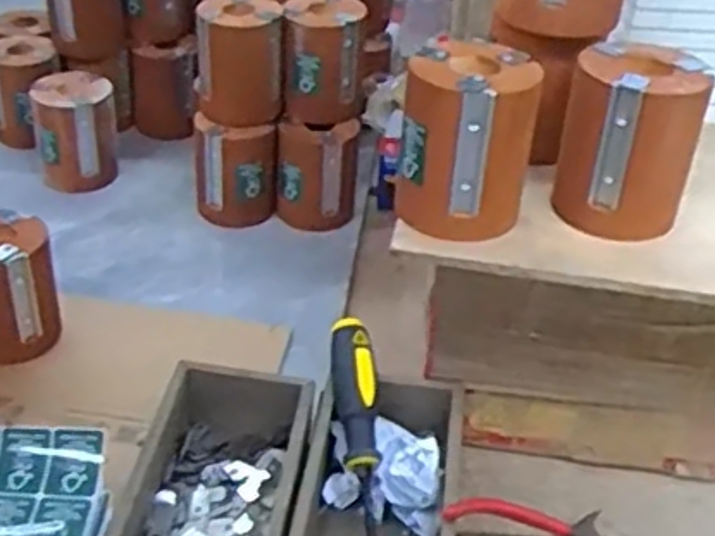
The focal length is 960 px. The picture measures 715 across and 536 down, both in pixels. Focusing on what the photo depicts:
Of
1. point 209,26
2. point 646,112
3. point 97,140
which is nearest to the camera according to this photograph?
point 646,112

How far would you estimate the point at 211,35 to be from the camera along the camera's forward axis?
0.88 metres

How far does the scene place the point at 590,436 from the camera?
2.337ft

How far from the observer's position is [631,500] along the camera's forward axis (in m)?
0.70

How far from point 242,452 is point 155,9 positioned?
559 millimetres

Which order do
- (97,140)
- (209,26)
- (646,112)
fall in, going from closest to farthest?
(646,112)
(209,26)
(97,140)

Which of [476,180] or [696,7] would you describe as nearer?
[476,180]

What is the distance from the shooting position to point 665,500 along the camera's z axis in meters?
0.70

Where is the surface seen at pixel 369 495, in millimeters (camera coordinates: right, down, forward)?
(8, 153, 648)

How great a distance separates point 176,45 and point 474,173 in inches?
22.75

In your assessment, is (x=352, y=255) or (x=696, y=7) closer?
(x=696, y=7)

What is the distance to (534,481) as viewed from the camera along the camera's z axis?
71.0 centimetres

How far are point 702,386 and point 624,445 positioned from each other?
3.10 inches

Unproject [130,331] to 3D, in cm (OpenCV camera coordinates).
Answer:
(-18.4, 5.1, 77.0)

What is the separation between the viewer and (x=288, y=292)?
86.9 cm

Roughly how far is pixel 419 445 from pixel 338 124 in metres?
0.38

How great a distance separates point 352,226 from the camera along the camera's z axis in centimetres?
95.5

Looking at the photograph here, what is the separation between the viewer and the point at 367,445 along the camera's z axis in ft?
2.14

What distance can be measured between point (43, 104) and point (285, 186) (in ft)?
0.85

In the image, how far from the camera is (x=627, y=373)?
0.66 m

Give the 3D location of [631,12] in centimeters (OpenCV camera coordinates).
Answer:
(19.9, -18.6, 71.0)

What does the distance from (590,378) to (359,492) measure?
7.02 inches

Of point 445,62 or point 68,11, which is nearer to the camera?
point 445,62
